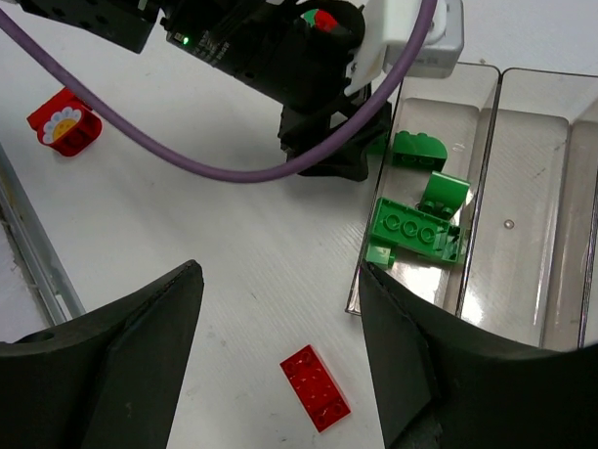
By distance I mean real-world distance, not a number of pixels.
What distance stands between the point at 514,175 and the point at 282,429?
0.310 metres

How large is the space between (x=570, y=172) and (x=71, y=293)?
1.665 feet

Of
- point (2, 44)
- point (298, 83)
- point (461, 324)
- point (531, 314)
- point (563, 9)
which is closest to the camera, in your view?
point (461, 324)

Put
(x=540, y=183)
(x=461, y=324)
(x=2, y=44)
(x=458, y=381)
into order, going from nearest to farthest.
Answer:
(x=458, y=381) < (x=461, y=324) < (x=540, y=183) < (x=2, y=44)

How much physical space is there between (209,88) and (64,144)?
17.8 cm

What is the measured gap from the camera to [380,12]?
8.57 inches

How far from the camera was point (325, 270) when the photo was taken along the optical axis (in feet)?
1.187

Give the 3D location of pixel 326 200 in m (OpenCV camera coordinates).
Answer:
(0.027, -0.024, 0.379)

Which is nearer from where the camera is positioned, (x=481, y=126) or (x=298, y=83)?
(x=298, y=83)

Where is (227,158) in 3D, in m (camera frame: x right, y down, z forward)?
(-0.077, -0.070, 0.412)

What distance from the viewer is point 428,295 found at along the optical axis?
13.30 inches

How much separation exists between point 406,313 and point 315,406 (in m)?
0.256

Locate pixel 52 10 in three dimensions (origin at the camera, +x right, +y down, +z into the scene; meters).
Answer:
(-0.138, -0.119, 0.211)

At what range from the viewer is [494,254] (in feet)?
1.103

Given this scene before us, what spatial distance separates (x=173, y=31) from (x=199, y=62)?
0.242m

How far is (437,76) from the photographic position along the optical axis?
0.235m

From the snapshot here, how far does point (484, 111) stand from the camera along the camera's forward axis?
362 mm

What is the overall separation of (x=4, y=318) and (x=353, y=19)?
456 millimetres

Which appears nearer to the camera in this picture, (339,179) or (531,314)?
(531,314)

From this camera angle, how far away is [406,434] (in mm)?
89

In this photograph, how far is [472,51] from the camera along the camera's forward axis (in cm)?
39.0

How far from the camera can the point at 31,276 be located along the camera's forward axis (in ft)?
1.386

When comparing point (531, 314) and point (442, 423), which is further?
point (531, 314)
